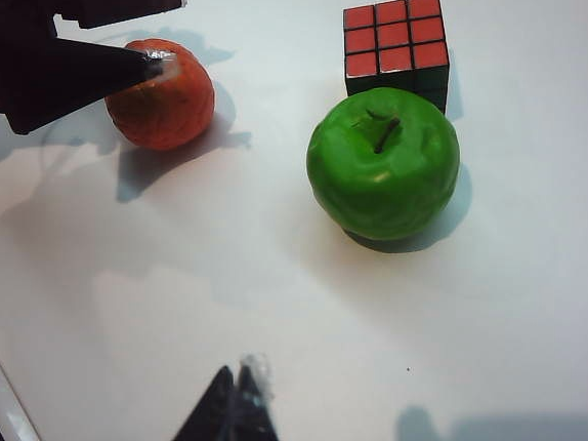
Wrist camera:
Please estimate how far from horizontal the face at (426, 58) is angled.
Approx. 1°.
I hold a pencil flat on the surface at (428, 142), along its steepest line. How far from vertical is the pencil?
Approx. 73°.
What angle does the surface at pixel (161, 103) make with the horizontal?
Approx. 50°.
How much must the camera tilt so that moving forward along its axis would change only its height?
Approx. 27°.
